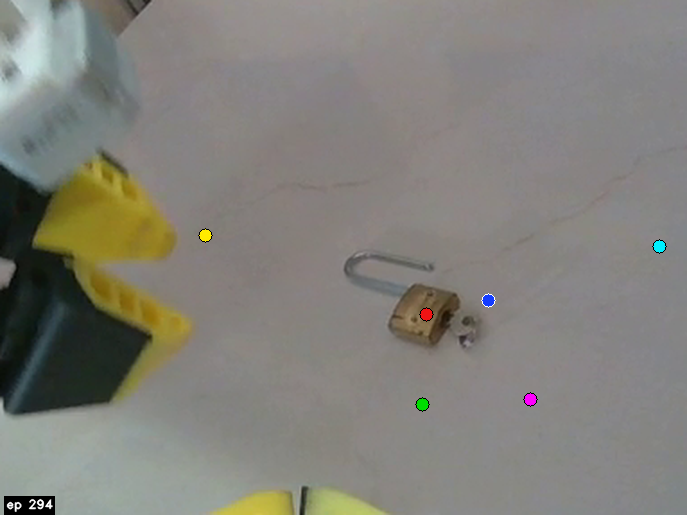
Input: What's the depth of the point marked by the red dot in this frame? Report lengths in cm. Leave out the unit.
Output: 36.2
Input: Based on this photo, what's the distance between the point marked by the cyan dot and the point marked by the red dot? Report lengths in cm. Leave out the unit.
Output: 11.5
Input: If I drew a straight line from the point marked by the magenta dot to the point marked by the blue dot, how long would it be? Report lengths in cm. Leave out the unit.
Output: 6.2
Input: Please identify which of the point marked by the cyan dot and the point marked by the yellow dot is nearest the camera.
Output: point marked by the cyan dot
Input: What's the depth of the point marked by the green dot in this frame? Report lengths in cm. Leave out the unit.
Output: 34.4
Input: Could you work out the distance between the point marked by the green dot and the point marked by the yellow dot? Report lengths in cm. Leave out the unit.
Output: 22.8
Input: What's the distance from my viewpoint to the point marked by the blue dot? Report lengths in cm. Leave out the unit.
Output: 36.8
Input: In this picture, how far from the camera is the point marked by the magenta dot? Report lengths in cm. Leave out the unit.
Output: 32.4
